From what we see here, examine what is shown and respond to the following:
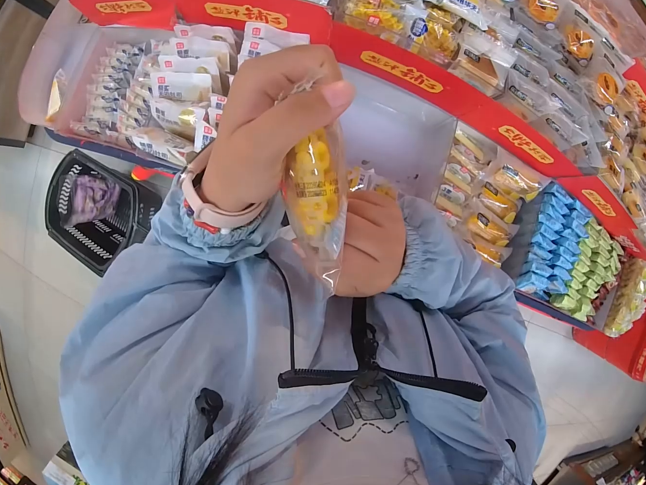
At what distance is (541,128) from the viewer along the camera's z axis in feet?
1.353

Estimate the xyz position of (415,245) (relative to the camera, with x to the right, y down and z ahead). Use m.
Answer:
(0.080, 0.002, 0.248)

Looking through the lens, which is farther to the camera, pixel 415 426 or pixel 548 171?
pixel 548 171

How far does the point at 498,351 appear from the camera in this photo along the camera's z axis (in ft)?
0.784

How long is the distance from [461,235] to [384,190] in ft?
0.670

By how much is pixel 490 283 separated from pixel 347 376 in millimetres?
230

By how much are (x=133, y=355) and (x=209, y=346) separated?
50mm

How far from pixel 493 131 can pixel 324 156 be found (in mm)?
528

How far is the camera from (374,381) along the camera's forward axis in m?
0.202

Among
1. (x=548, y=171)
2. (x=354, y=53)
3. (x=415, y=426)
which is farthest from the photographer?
(x=548, y=171)

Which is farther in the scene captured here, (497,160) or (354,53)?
(497,160)

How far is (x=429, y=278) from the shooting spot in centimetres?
24.9

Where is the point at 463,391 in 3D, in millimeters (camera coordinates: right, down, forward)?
(86, 87, 149)

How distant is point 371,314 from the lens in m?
0.250

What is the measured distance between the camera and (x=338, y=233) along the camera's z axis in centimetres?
16.3

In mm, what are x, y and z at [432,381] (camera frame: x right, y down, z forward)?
(65, 80, 153)

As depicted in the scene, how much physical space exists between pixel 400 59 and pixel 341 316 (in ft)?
1.383

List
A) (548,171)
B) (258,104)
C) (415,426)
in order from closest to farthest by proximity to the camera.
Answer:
(258,104) → (415,426) → (548,171)

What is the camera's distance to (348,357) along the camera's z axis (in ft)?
0.650

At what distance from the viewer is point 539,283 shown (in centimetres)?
57.3

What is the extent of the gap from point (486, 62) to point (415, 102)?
27.4cm

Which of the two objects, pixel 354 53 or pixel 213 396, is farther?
pixel 354 53

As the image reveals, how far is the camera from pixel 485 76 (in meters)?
0.356
